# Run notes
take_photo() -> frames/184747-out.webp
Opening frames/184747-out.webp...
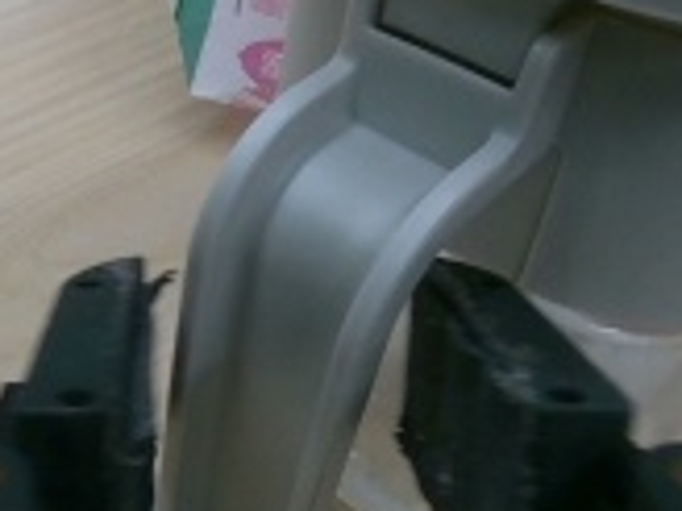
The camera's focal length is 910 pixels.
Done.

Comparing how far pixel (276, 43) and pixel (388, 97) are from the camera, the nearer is pixel (388, 97).
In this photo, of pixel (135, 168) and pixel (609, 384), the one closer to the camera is pixel (609, 384).
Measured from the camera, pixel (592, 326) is 93mm away.
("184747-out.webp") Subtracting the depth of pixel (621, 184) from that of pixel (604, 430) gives -22mm.
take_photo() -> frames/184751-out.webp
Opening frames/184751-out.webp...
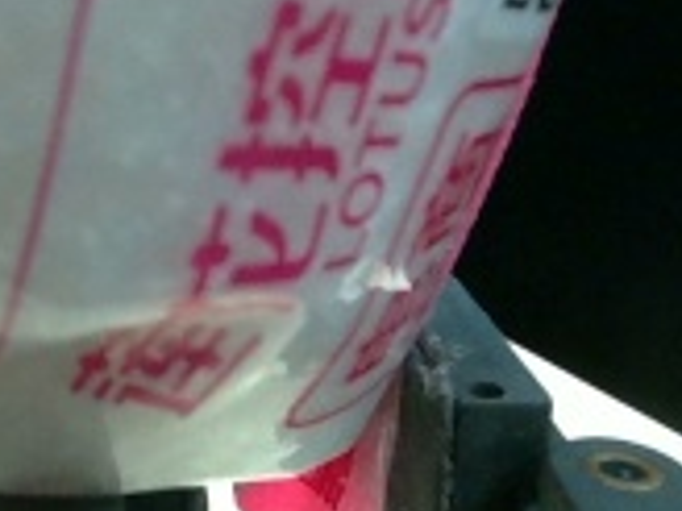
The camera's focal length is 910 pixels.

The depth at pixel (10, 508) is 63mm.
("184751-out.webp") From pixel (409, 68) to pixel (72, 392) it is 31mm.
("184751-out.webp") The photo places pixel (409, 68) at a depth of 58mm.
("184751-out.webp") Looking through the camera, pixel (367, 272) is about 65mm away.
